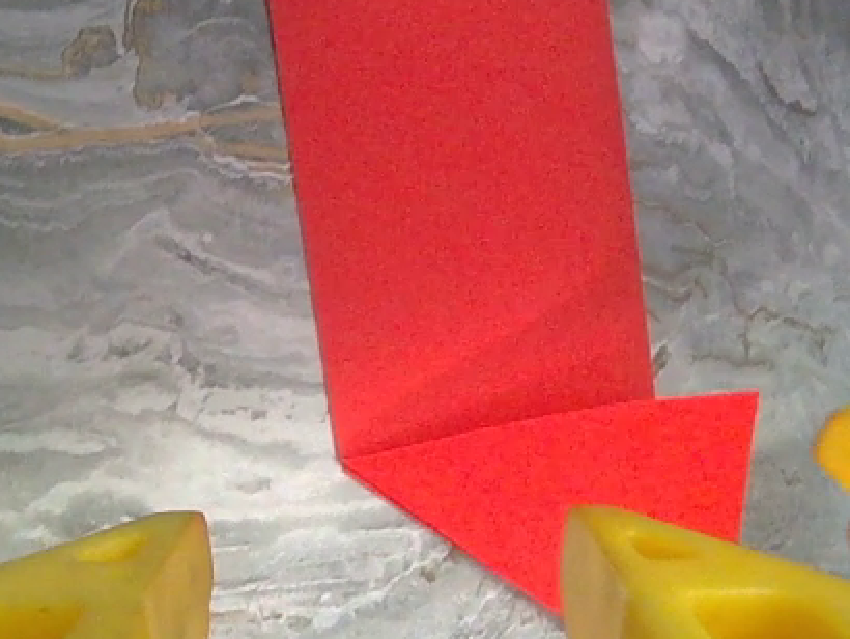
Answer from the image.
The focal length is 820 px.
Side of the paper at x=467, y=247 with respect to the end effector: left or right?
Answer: right
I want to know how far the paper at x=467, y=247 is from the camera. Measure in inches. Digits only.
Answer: 7.0
